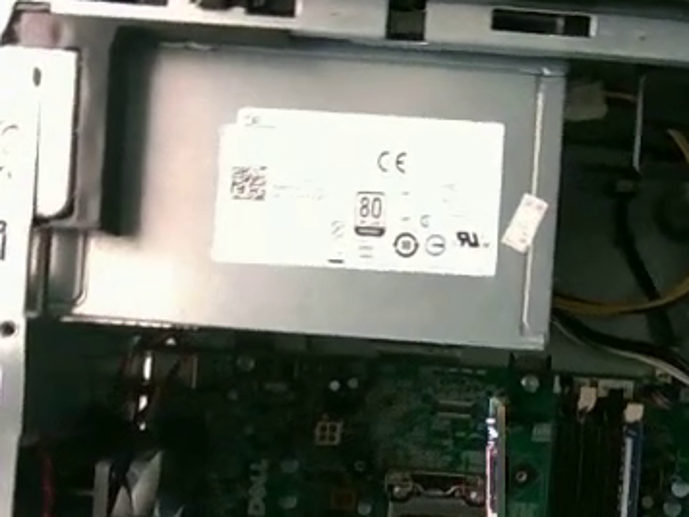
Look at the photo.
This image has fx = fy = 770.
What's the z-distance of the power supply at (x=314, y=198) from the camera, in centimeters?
21.2 cm
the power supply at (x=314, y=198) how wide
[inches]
3.1 in
